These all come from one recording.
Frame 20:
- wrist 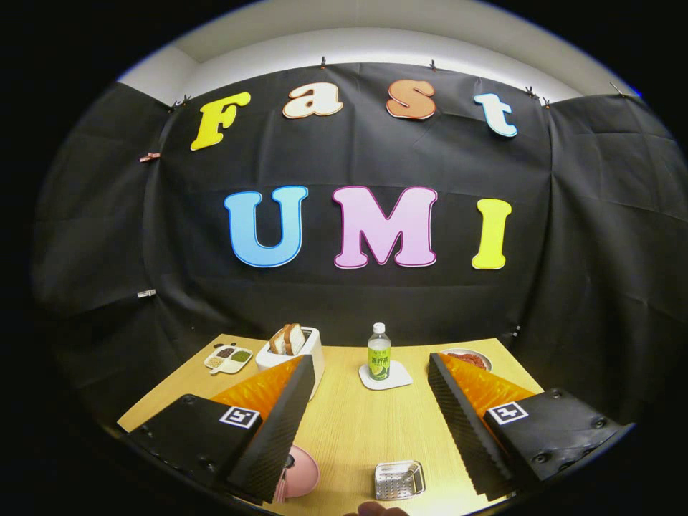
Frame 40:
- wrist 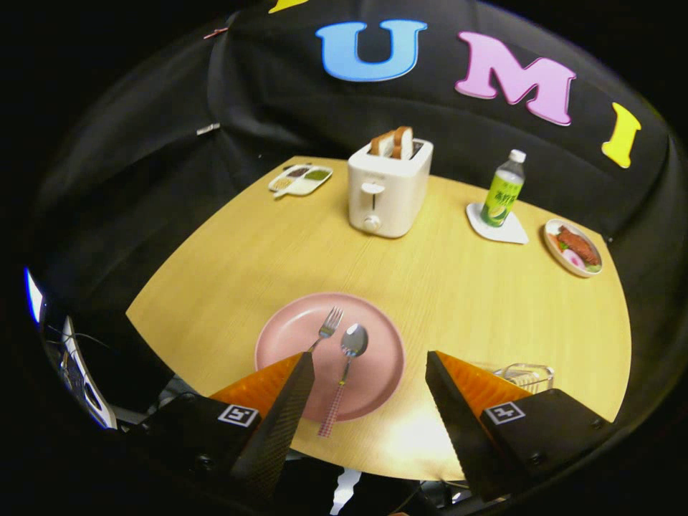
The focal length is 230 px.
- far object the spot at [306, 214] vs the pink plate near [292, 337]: the spot at [306, 214]
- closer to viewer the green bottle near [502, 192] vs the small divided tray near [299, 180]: the green bottle
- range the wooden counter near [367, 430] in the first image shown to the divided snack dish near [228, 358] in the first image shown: 0.56 m
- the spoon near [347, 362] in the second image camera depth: 0.27 m
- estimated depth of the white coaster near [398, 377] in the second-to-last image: 0.58 m
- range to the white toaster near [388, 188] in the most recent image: 0.36 m
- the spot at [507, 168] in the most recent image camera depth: 0.34 m
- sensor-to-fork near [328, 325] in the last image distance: 0.31 m
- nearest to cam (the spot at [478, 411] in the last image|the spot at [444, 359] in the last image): the spot at [478, 411] in the last image
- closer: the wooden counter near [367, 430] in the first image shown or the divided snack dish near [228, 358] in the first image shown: the wooden counter
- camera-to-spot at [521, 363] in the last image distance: 0.23 m
